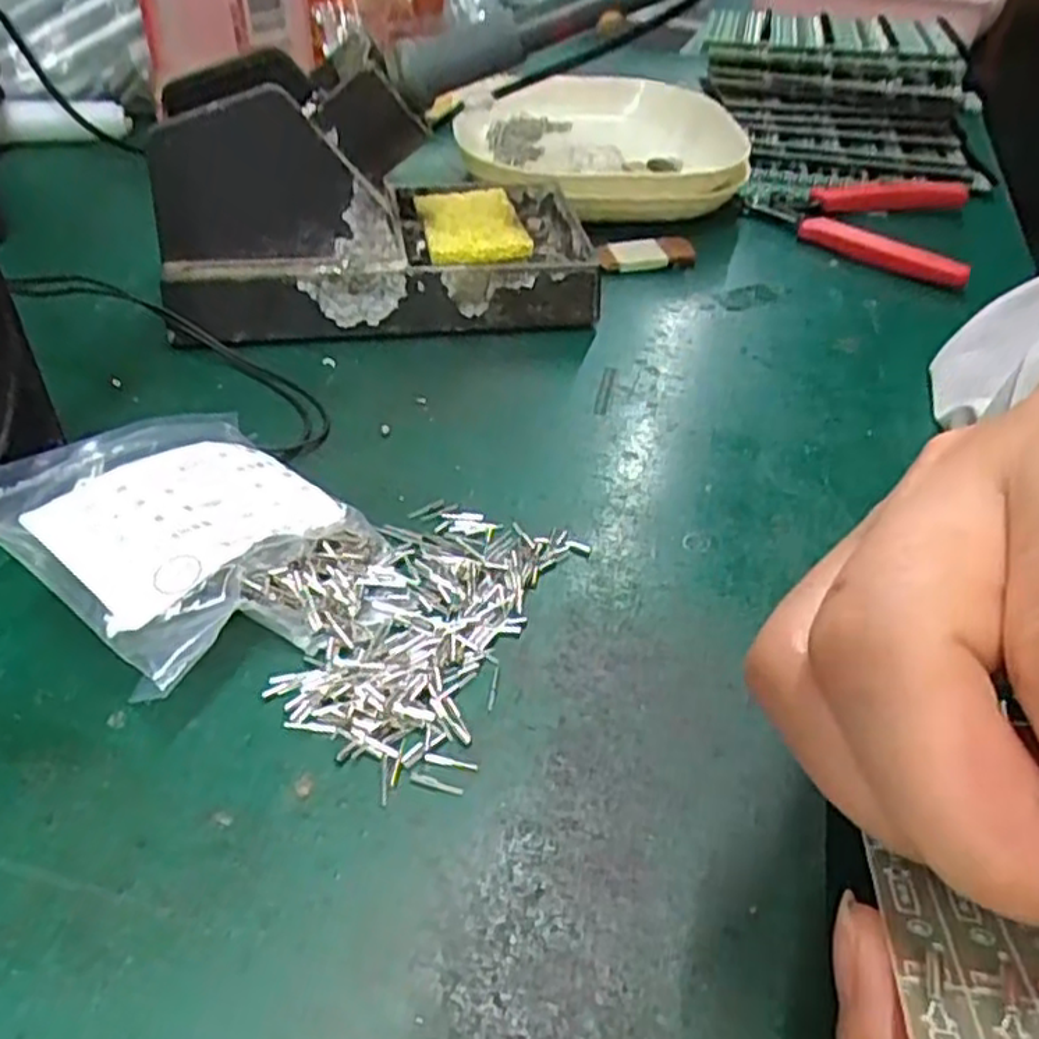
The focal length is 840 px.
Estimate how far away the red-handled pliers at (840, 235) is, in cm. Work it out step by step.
Edge pixels: (744, 188), (961, 208)
Physical span parallel to the image plane ~ 10.8 cm
Span in pixels = sqrt((961 - 744)**2 + (208 - 188)**2) = 218 px
Depth = focal length * physical span / span in pixels = 840 * 10.8 / 218 = 41.6 cm
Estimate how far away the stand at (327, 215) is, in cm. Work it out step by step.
Edge pixels: (160, 263), (591, 243)
Physical span parallel to the image plane ~ 16.2 cm
Span in pixels = sqrt((591 - 160)**2 + (263 - 243)**2) = 431 px
Depth = focal length * physical span / span in pixels = 840 * 16.2 / 431 = 31.6 cm
